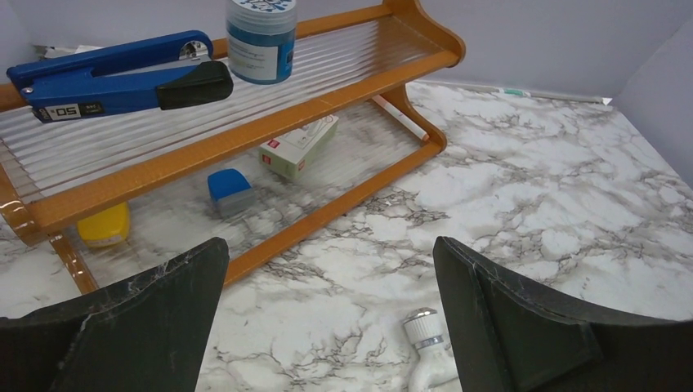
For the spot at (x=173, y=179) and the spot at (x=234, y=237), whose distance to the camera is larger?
spot at (x=234, y=237)
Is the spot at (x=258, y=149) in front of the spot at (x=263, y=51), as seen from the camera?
Nope
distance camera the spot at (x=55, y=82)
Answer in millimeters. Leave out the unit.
258
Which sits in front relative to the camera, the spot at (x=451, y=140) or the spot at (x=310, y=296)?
spot at (x=310, y=296)
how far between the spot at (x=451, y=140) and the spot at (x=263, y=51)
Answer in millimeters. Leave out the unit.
386
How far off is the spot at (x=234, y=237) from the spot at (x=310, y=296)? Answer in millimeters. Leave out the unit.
113
